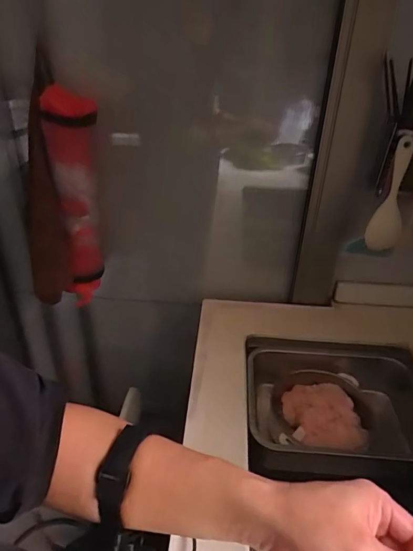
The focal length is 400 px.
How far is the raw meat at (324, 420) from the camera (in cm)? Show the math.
Endpoints: (283, 416), (359, 416)
Physical size ≈ 15.9 cm
Apparent size = 359 - 283 = 76 px
Depth = focal length × physical size / apparent size = 400 × 15.9 / 76 = 83.7 cm
